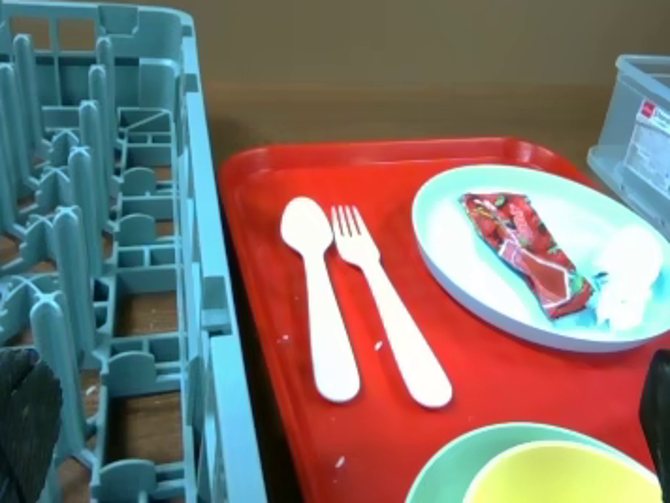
- lateral move to align with the white tissue at (x=629, y=274) (centimetres): 18.3 to the right
- forward fingertip travel left to the white tissue at (x=629, y=274) (centimetres): 25.8
